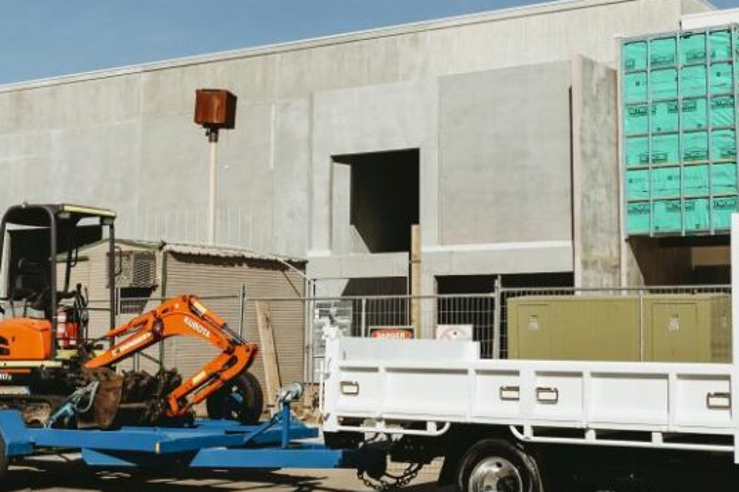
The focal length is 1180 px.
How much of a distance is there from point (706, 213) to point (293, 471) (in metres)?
14.7

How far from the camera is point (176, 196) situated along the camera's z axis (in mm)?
38912

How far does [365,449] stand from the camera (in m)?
11.7

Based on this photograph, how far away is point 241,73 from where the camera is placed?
38413 mm

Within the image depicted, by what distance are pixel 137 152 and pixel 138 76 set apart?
105 inches

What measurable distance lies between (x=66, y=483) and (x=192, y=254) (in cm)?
1354

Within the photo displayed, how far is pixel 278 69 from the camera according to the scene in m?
37.7

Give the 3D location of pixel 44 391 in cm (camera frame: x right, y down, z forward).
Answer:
(-372, 167, 1447)

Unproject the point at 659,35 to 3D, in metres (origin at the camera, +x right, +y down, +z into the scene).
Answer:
(6.95, -5.06, 27.65)

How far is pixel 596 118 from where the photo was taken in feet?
91.0

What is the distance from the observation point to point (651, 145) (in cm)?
2771

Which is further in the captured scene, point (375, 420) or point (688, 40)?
point (688, 40)

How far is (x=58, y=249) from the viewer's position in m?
14.5

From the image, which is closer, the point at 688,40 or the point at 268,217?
the point at 688,40

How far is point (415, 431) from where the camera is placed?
1094cm

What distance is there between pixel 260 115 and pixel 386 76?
4.07m

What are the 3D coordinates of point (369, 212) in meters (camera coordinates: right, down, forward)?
(0.03, -1.06, 36.86)

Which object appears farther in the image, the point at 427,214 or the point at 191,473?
the point at 427,214

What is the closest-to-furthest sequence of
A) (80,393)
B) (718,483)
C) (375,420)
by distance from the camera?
(718,483), (375,420), (80,393)

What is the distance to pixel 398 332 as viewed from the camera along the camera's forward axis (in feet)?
58.2

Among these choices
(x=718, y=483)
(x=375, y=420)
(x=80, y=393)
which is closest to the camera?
(x=718, y=483)

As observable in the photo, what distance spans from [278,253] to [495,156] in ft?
28.7

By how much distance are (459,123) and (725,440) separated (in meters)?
21.7
